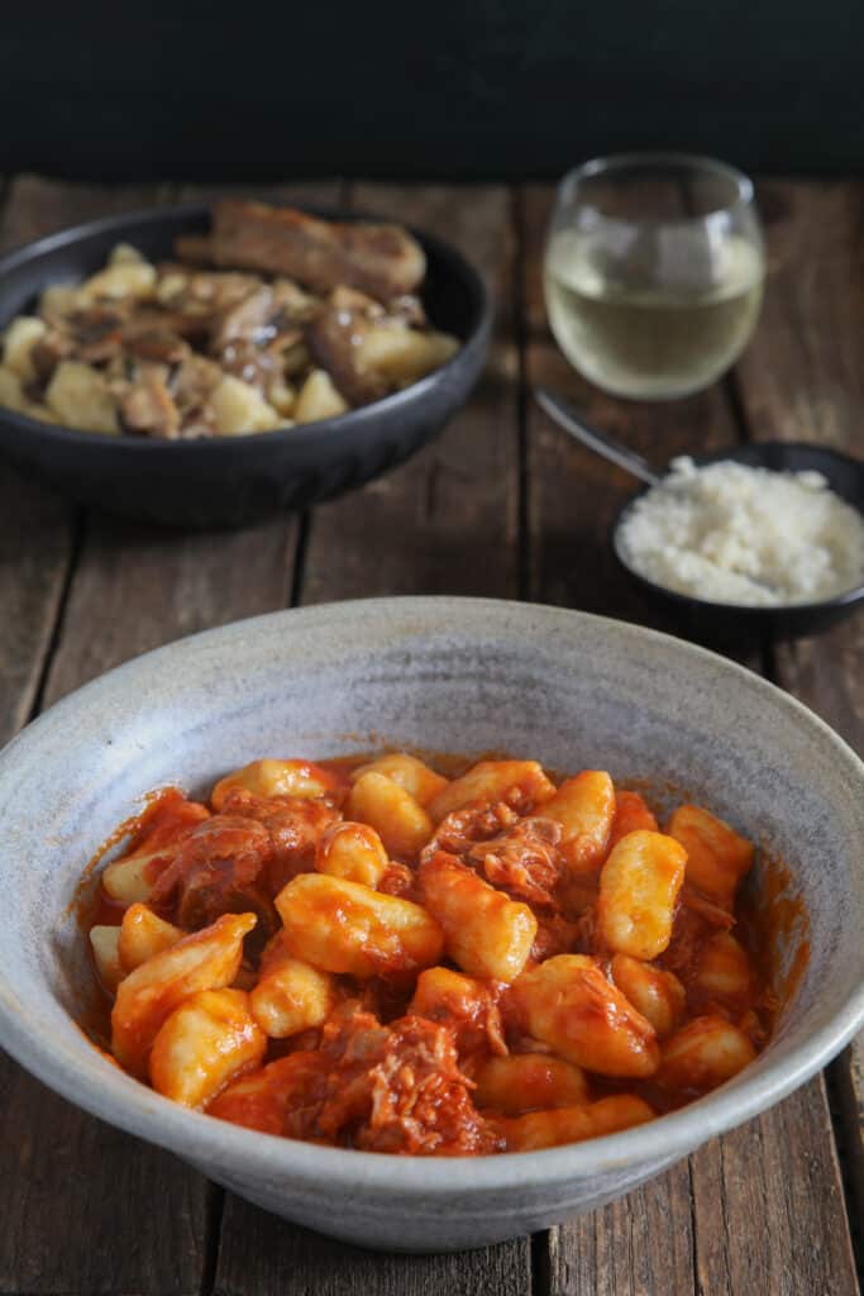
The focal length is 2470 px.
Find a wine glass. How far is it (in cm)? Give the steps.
Location: (653, 272)
Edge pixels: (645, 399), (663, 153)
Apparent size = sqrt((663 - 645)^2 + (399 - 153)^2) = 247 px
True size: about 9.8 cm
Depth = focal length * true size / apparent size = 2470 * 9.8 / 247 = 98.0 cm
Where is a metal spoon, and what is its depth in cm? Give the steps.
Location: (595, 437)
Edge pixels: (534, 391), (659, 484)
Apparent size = sqrt((659 - 534)^2 + (484 - 391)^2) = 156 px
True size: about 5.9 cm
Depth = focal length * true size / apparent size = 2470 * 5.9 / 156 = 93.4 cm
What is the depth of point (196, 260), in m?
0.997
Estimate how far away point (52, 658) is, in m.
0.863
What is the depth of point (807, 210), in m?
1.172
